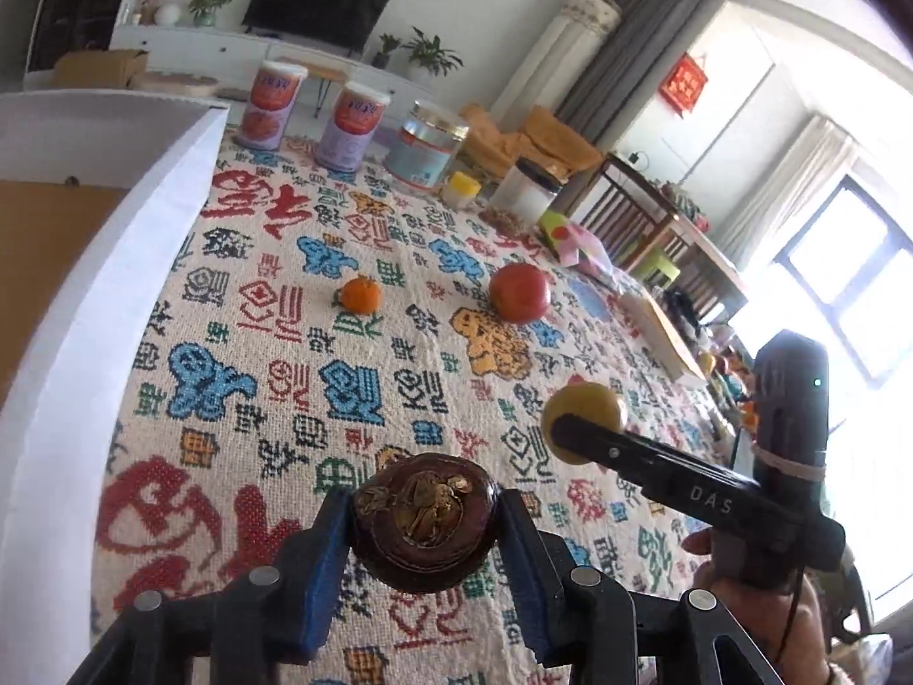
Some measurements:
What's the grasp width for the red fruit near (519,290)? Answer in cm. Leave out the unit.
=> 6.4
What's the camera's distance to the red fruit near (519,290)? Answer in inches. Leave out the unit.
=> 15.4
